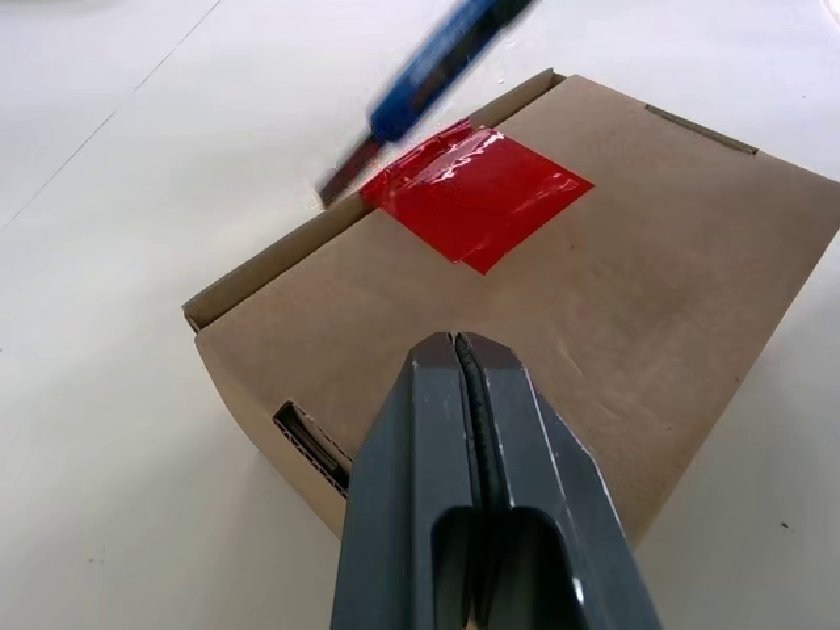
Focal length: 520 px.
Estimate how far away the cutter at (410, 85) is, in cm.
13.3
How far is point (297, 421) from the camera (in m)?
0.102
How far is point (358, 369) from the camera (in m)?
0.106
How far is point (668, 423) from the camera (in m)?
0.100
